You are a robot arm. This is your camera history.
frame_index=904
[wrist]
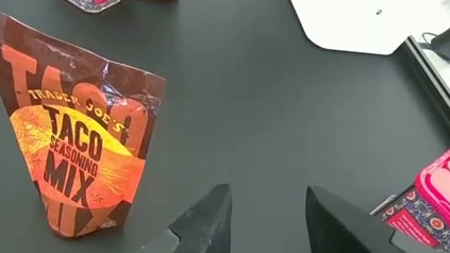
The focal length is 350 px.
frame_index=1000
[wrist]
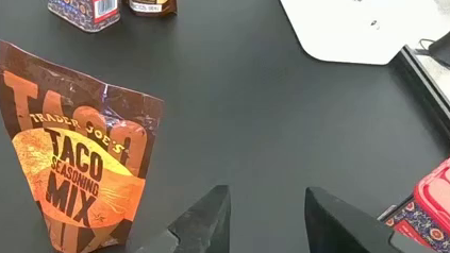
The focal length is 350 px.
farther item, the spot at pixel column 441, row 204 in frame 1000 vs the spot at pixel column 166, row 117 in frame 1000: spot at pixel column 166, row 117 in frame 1000
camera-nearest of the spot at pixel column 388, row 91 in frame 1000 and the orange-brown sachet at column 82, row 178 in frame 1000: orange-brown sachet at column 82, row 178 in frame 1000
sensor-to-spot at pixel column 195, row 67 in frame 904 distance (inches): 13
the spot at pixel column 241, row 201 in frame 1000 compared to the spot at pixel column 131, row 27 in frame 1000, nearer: spot at pixel column 241, row 201 in frame 1000
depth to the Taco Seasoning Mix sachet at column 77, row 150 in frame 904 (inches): 7
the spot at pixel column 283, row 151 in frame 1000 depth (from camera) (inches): 12
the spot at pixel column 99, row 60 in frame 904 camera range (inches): 6
